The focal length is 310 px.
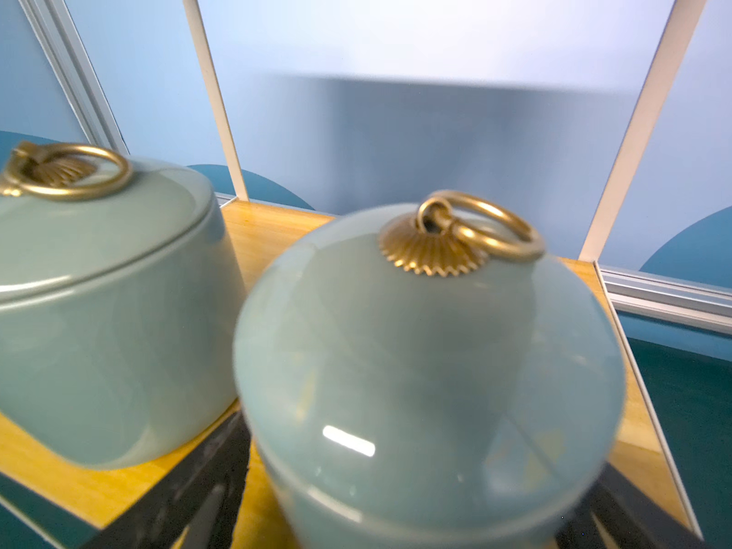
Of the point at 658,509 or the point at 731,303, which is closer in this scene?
the point at 658,509

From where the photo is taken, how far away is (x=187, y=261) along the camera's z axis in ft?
0.324

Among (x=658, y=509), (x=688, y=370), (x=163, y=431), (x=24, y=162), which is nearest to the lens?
(x=658, y=509)

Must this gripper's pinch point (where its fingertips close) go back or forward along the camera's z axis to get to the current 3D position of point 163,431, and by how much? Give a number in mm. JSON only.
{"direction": "forward", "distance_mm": 21}

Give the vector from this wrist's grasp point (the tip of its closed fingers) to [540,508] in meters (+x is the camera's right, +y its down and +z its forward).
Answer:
(0.028, -0.004, -0.037)

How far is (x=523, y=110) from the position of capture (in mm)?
303

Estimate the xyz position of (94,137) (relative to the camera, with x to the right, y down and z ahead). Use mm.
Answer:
(-434, -206, 511)

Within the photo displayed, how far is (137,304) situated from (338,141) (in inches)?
13.95

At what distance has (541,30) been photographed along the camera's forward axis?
0.878ft

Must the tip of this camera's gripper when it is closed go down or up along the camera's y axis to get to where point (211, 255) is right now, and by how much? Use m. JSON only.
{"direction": "up", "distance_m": 0.053}

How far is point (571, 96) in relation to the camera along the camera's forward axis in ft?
0.930

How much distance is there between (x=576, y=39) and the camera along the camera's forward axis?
261mm

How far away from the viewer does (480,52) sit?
29.5 cm

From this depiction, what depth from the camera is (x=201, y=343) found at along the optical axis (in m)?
0.112

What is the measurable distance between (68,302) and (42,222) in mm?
24

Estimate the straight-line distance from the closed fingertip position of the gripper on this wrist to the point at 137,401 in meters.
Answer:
0.081

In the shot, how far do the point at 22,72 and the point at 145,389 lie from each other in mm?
600

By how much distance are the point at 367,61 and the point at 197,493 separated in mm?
379

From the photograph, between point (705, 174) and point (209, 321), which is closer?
point (209, 321)

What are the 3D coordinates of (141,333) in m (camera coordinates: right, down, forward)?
(-0.067, 0.016, 0.097)

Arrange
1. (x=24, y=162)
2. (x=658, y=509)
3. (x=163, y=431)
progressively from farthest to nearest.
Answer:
1. (x=163, y=431)
2. (x=24, y=162)
3. (x=658, y=509)

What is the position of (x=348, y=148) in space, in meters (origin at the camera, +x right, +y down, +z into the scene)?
(-0.022, -0.155, 0.400)

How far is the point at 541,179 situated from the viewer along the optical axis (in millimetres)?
329

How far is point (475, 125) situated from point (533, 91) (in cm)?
6.1

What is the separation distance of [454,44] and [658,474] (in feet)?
1.127

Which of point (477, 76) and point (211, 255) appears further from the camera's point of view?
point (477, 76)

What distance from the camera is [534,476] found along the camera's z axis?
61 mm
